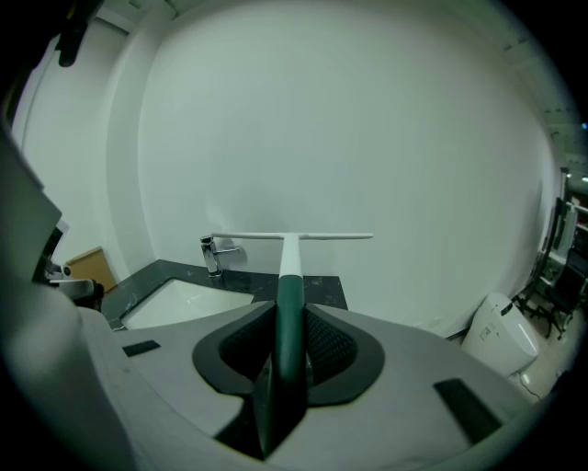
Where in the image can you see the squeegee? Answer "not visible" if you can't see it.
(290, 254)

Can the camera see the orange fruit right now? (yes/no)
no

